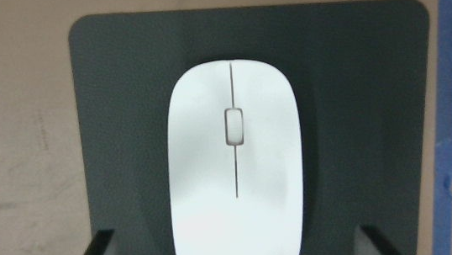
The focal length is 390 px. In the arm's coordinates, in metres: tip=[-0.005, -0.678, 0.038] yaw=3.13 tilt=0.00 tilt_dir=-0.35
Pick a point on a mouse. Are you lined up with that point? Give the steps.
Mouse: at (235, 146)
Spot straight below the gripper: (231, 221)
Offset right in the image ≈ 0.002 m
Offset up in the image ≈ 0.035 m
Image right, in the arm's axes = (cos(yaw), sin(yaw)) = (cos(3.13), sin(3.13)) = (-1.000, 0.012)
Image up, in the arm's axes = (-sin(yaw), cos(yaw)) = (-0.012, -1.000)
Move = offset right · image right + offset up · image up = 0.002 · (-1.000, 0.012) + 0.035 · (-0.012, -1.000) = (-0.002, -0.035) m
Goal = tip + move = (-0.005, -0.678) + (-0.002, -0.035) = (-0.007, -0.713) m
Distance to move = √((-0.002)² + (-0.035)²) = 0.035 m
Lined up (within 0.02 m)? 0.035 ≥ 0.02, so no
